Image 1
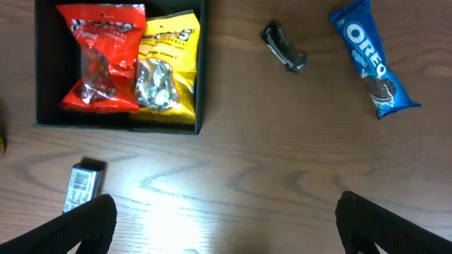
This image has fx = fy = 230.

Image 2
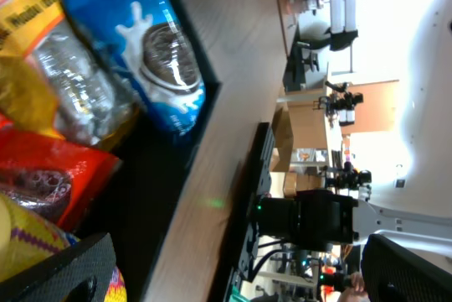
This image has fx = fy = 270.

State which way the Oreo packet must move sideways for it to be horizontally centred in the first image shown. Left
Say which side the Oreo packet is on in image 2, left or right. Left
